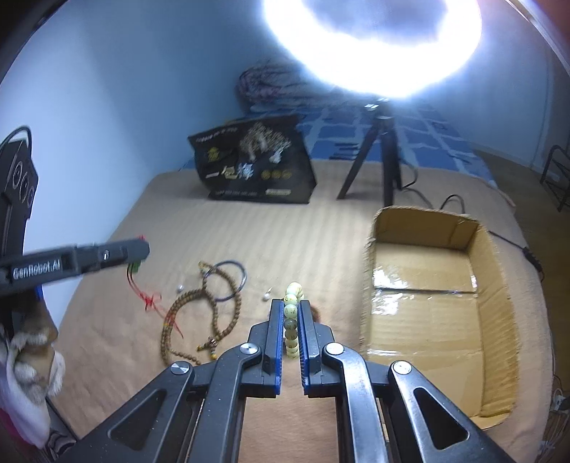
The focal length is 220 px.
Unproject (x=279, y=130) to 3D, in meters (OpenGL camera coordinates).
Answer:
(-0.008, 0.168, -0.343)

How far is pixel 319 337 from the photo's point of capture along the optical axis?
0.09 metres

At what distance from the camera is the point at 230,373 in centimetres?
6.3

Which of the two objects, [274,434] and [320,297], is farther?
[320,297]

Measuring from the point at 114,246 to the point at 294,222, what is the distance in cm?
28.8

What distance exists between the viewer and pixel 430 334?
7.66 inches

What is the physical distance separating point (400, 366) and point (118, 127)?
2.467 feet

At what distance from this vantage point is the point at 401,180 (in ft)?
1.34

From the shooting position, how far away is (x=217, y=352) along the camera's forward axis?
0.777ft

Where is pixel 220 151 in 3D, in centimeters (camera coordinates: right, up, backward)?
(-12.6, 16.0, -40.7)

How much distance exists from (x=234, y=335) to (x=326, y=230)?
0.21m

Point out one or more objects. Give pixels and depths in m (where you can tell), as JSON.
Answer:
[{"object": "pale yellow bead bracelet", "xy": [292, 321]}, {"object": "pendant", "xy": [135, 267], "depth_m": 0.148}, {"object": "empty box", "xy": [436, 307], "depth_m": 0.215}, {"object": "blue bangle", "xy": [230, 281]}]

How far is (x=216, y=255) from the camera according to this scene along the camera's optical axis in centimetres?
35.5

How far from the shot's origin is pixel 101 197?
1.496ft

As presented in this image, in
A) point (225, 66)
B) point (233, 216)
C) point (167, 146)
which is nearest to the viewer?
point (233, 216)

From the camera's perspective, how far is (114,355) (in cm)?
24.2

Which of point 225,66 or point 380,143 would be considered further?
point 225,66

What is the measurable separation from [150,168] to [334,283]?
0.66 meters
